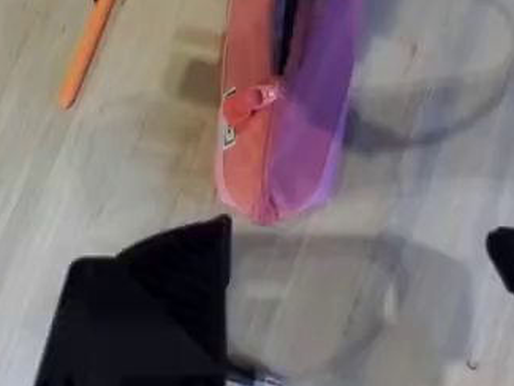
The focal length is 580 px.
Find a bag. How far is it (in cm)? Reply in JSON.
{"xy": [283, 114], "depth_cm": 31.1}
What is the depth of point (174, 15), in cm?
42.1
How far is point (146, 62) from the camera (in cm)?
41.7
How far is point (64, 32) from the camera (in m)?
0.424
